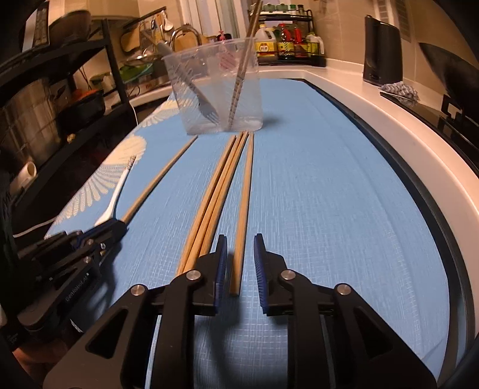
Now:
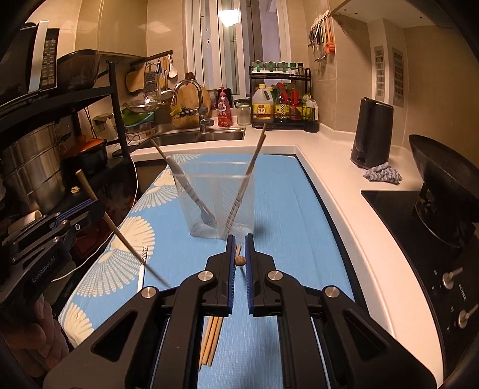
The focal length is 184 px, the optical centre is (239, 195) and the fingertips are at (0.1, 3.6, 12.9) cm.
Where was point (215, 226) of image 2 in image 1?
[216, 119]
